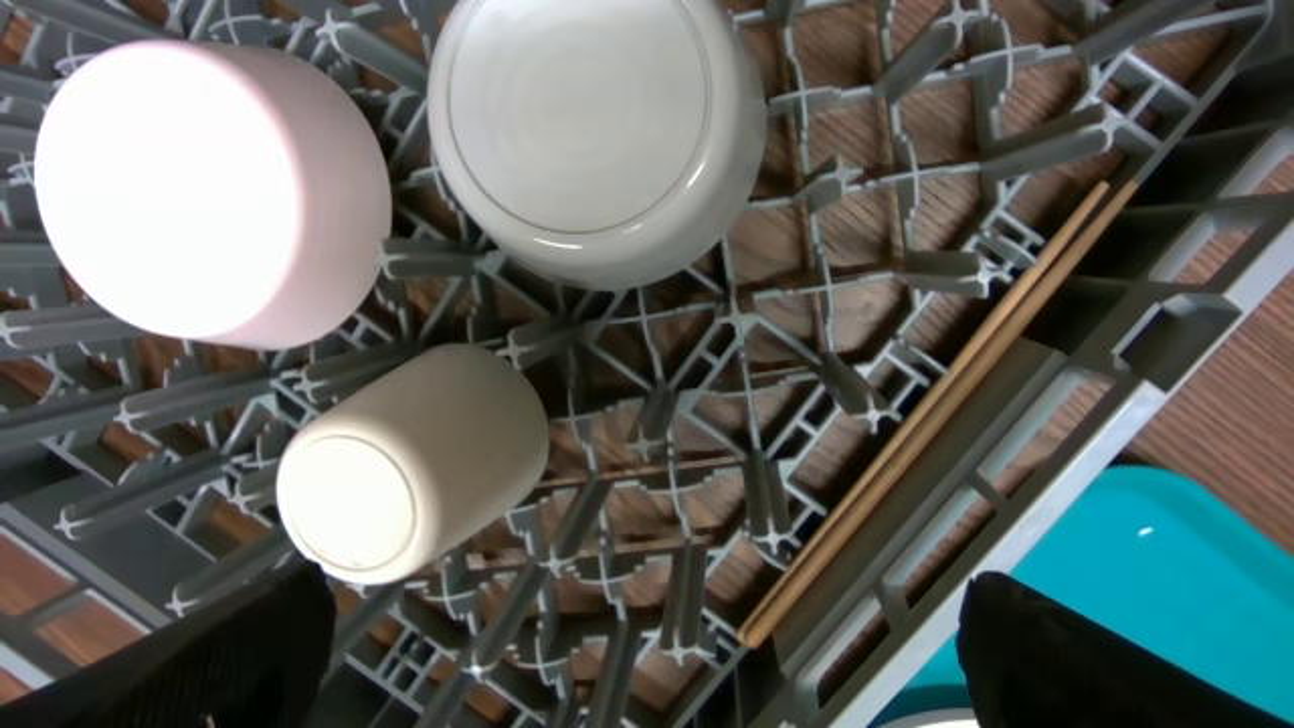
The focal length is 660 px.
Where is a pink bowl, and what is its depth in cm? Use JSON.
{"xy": [213, 193], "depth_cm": 21.7}
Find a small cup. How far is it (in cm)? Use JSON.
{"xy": [411, 486], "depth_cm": 19.9}
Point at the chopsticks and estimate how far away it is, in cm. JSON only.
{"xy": [951, 395], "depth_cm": 27.4}
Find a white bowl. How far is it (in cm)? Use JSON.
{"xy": [597, 132], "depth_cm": 20.0}
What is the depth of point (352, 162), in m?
0.240
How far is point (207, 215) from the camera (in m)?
0.218
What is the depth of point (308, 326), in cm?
25.3
